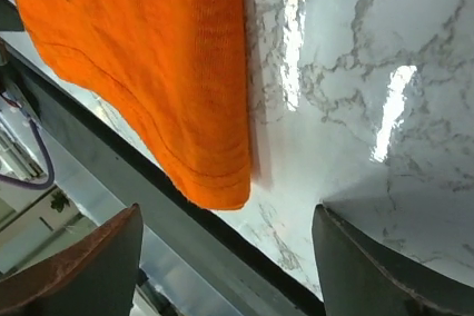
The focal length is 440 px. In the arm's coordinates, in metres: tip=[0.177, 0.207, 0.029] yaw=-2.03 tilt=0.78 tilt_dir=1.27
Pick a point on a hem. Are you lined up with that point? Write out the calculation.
Hem: pixel (213, 171)
Spot straight below the gripper: (272, 173)
Gap right in the picture ≈ -0.012 m
Gap up in the picture ≈ 0.010 m
Picture right, in the arm's axes = (cos(yaw), sin(yaw)) = (cos(-2.03), sin(-2.03)) = (-0.443, -0.896)
Picture up, in the arm's axes = (-sin(yaw), cos(yaw)) = (0.896, -0.443)
Move = gap right × picture right + gap up × picture up = -0.012 × (-0.443, -0.896) + 0.010 × (0.896, -0.443) = (0.014, 0.006) m
Target = tip + move = (0.177, 0.207) + (0.014, 0.006) = (0.191, 0.213) m
Length of the move = √(0.014² + 0.006²) = 0.015 m
Lined up (within 0.02 m)? 0.015 < 0.02, so yes
